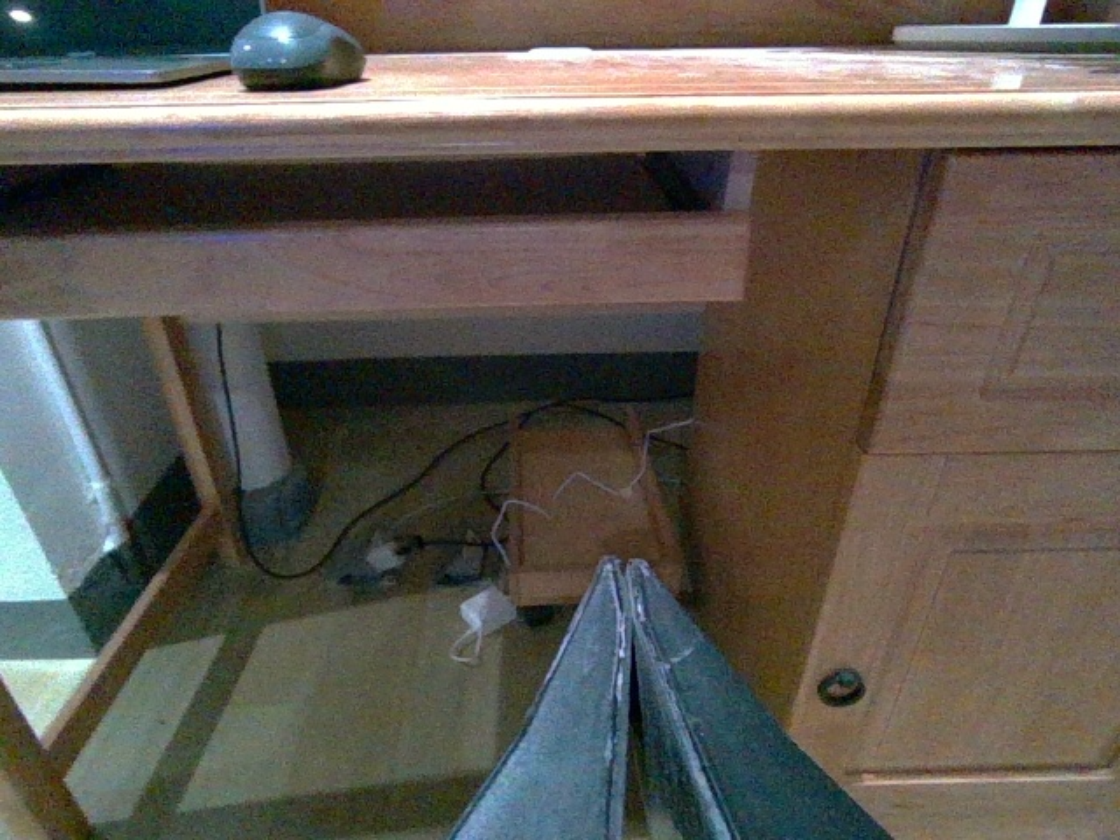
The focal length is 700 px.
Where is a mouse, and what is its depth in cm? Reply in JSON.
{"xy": [286, 51], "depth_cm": 39.2}
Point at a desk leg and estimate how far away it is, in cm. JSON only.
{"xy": [193, 412], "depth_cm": 106.7}
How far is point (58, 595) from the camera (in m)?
0.933
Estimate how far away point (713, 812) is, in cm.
6.2
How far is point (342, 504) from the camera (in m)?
1.287
